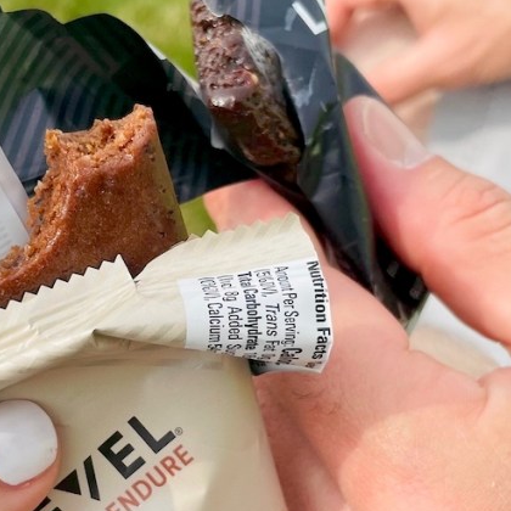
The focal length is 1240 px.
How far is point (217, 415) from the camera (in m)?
0.22
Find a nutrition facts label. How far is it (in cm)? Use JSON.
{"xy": [262, 315], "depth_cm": 20.2}
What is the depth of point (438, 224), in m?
0.26
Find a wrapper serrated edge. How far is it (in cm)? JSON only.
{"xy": [37, 338], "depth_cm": 19.9}
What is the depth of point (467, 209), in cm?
26.1
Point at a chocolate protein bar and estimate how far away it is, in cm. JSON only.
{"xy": [76, 218], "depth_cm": 21.1}
